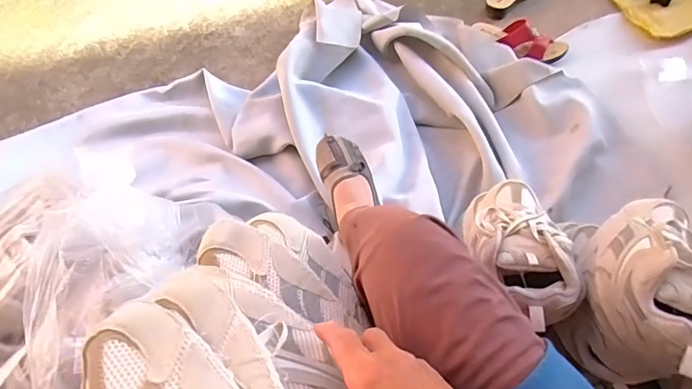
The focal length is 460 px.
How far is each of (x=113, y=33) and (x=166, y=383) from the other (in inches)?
53.90

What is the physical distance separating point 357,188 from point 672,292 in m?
0.464

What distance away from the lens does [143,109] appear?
1.122 metres

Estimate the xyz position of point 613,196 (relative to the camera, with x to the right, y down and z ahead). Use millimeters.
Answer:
(505, 4, 863)

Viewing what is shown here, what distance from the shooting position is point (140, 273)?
664 millimetres

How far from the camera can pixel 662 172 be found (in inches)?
36.23

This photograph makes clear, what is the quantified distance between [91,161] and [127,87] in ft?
1.668

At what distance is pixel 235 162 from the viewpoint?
3.135ft

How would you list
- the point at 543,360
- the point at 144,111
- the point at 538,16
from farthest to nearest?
1. the point at 538,16
2. the point at 144,111
3. the point at 543,360

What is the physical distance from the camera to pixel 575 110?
957 millimetres

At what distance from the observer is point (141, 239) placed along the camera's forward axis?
67.6 cm

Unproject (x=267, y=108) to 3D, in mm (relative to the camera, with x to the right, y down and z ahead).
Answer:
(-171, -186, 993)

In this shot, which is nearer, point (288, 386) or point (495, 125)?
point (288, 386)

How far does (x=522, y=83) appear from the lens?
1.001 m

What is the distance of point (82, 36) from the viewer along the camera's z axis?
4.512 feet

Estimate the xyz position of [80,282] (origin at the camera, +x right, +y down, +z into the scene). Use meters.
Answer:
(-0.358, 0.118, 0.617)

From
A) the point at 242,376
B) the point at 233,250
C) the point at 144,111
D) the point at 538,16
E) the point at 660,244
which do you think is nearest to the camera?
the point at 242,376

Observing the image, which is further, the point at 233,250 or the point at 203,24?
the point at 203,24

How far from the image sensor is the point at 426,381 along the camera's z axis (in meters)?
0.283

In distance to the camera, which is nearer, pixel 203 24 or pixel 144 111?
pixel 144 111

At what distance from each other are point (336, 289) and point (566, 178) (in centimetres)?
63.8

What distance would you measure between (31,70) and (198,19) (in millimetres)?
494

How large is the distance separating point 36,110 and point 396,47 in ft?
3.120
